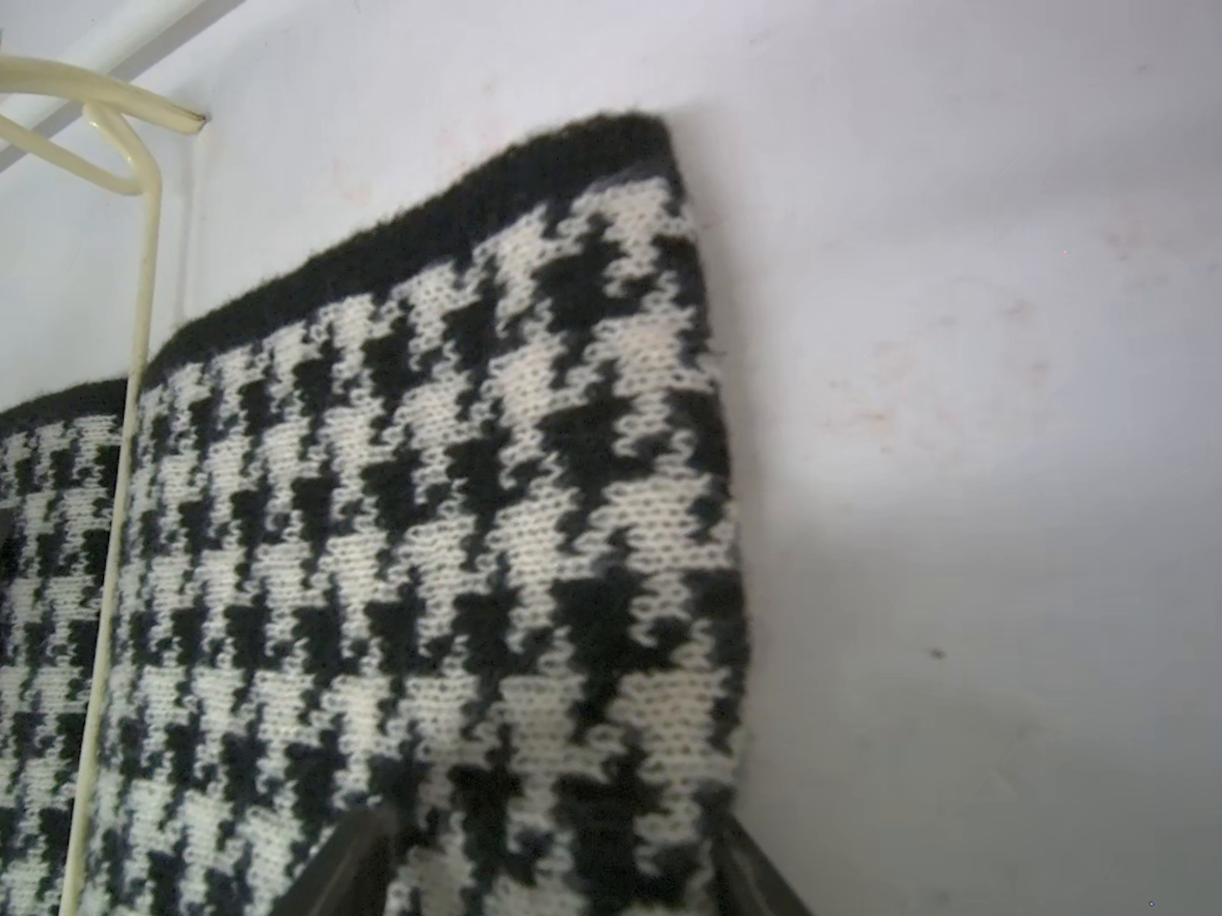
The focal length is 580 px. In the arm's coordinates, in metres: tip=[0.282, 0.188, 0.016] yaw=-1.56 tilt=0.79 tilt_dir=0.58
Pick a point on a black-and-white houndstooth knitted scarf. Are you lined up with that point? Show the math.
Black-and-white houndstooth knitted scarf: at (412, 536)
Spot straight below the gripper: (531, 842)
Offset right in the image ≈ -0.022 m
Offset up in the image ≈ 0.047 m
Image right, in the arm's axes = (cos(yaw), sin(yaw)) = (cos(-1.56), sin(-1.56)) = (0.011, -1.000)
Image up, in the arm's axes = (-sin(yaw), cos(yaw)) = (1.000, 0.011)
Move = offset right · image right + offset up · image up = -0.022 · (0.011, -1.000) + 0.047 · (1.000, 0.011) = (0.047, 0.023) m
New position = tip + move = (0.282, 0.188) + (0.047, 0.023) = (0.329, 0.211) m
Distance to move = √(0.047² + 0.023²) = 0.052 m
Lined up (within 0.02 m)? 0.052 ≥ 0.02, so no
